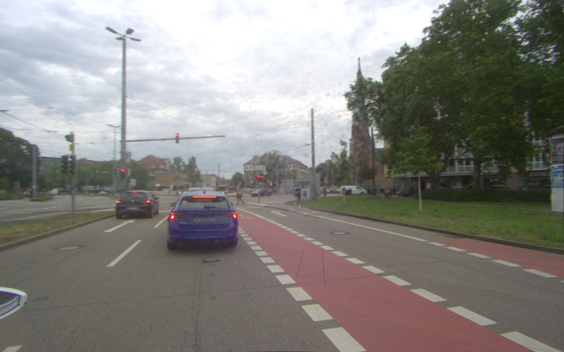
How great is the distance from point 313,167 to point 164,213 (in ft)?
60.4

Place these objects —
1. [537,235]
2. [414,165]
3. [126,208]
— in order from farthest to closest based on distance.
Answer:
[414,165] → [126,208] → [537,235]

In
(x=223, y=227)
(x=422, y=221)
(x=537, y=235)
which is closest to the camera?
(x=223, y=227)

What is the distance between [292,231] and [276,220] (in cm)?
369

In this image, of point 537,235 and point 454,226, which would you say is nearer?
point 537,235

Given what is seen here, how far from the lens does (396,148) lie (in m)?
38.4

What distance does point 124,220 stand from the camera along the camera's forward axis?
45.0 ft

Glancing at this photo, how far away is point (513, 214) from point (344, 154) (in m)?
13.0

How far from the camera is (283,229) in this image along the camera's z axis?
10.8 metres

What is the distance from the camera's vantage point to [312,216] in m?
16.3

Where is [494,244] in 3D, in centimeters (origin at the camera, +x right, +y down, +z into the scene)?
(600, 171, 815)

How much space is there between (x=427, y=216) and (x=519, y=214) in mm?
5350

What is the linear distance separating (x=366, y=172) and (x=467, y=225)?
32896mm

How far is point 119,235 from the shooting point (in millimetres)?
9413

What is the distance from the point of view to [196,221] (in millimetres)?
6595

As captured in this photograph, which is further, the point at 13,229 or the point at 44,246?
the point at 13,229

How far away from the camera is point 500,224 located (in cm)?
1201

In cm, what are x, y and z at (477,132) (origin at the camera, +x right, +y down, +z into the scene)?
(1468, -351, 2165)

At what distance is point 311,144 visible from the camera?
33181 mm

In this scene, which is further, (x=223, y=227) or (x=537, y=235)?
(x=537, y=235)

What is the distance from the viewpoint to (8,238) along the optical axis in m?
8.03

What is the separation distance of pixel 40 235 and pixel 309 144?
89.3 ft

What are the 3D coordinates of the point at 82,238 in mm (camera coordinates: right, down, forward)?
(-6122, 1668, 8818)
